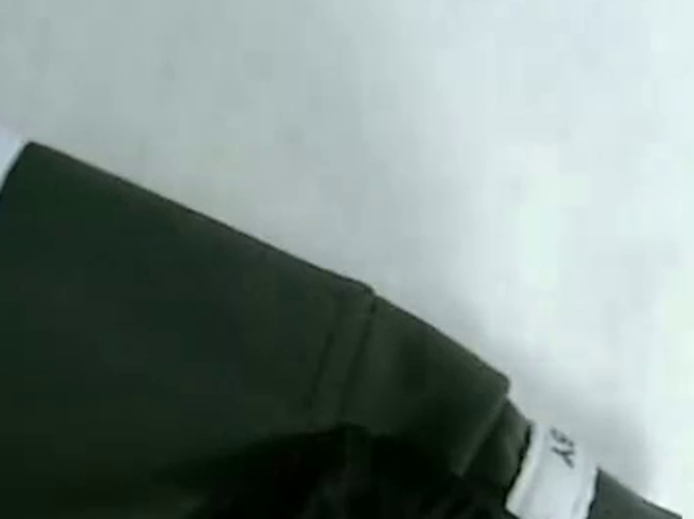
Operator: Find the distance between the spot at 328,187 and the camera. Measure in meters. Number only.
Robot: 0.118
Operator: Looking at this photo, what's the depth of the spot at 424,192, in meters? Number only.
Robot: 0.118
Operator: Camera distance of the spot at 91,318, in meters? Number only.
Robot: 0.117
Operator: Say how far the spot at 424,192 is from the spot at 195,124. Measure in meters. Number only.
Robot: 0.031
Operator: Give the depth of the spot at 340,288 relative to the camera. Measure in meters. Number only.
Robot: 0.116
